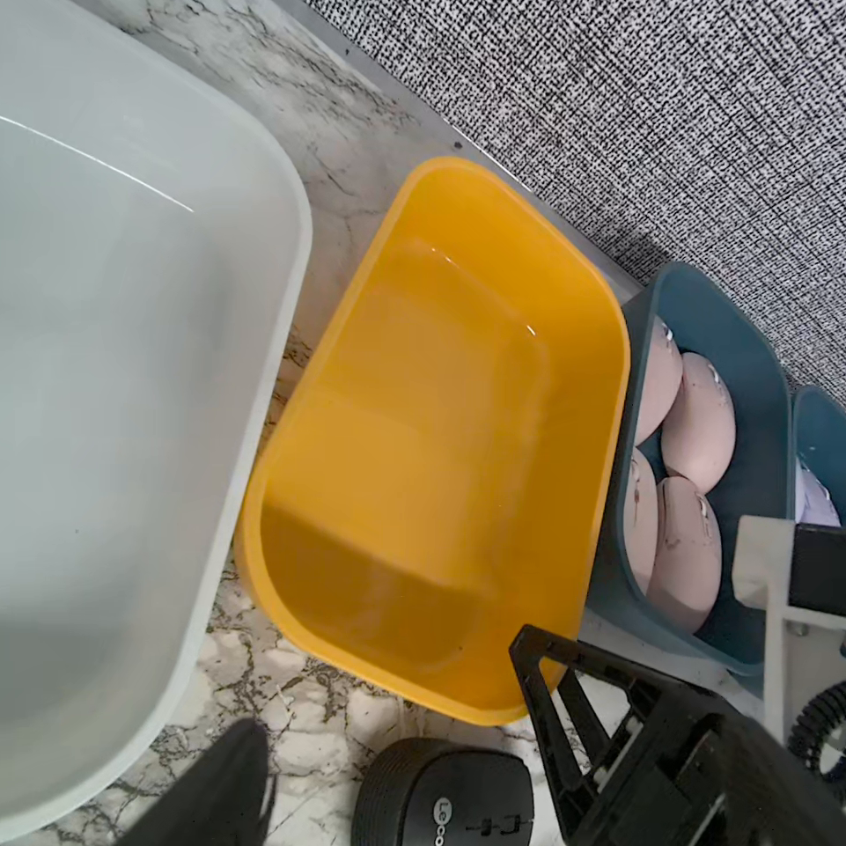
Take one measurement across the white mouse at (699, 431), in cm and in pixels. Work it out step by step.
Actual size ≈ 8.0 cm
Endpoints: (687, 477), (716, 372)
Apparent size = sqrt((716 - 687)^2 + (477 - 372)^2) = 109 px
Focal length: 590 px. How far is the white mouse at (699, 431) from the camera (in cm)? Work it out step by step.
Depth = focal length * actual size / apparent size = 590 * 8.0 / 109 = 43.3 cm
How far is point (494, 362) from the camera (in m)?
0.366
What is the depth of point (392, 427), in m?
0.313
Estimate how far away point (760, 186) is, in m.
0.428
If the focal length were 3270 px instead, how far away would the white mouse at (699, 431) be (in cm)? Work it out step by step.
Depth = focal length * actual size / apparent size = 3270 * 8.0 / 109 = 240.0 cm
